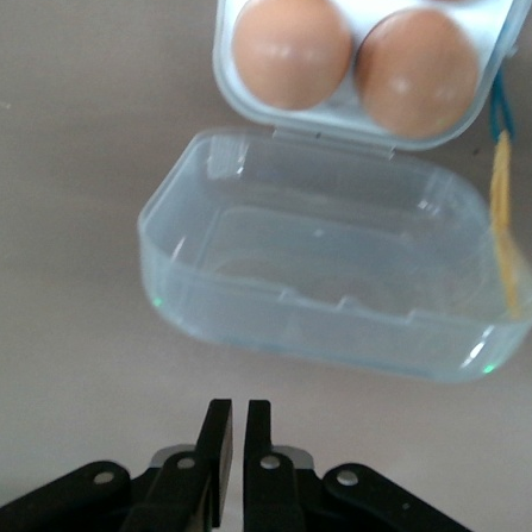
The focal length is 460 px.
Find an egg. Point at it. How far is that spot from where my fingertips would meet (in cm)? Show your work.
Where the fingertips would meet: pixel (238, 428), depth ~ 16.4 cm
Egg: pixel (292, 37), depth ~ 15.6 cm
Ahead = object depth - fingertip depth = 15.6 - 16.4 = -0.8 cm
Right of the fingertips ~ 1.9 cm
Down from the fingertips ~ -13.6 cm
Total distance = sqrt(ahead**2 + right**2 + down**2) = sqrt((-0.8)**2 + 1.9**2 + (-13.6)**2) = 13.8 cm
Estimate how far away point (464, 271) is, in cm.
22.6
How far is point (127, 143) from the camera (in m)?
0.230
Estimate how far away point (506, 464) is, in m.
0.356
